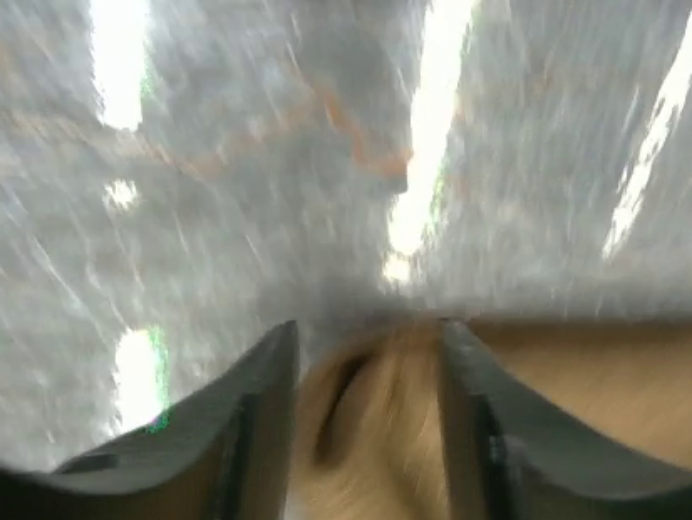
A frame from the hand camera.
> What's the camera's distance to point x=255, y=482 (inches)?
Depth: 3.7 inches.
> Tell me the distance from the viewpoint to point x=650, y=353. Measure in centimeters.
Its depth is about 20.6 centimeters.
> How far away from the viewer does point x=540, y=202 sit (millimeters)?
Roughly 175 millimeters from the viewpoint.
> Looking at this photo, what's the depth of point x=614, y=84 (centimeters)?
15.7 centimeters, roughly.
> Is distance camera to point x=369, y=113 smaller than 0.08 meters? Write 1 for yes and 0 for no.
0
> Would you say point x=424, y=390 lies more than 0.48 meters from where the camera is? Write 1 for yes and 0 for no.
0
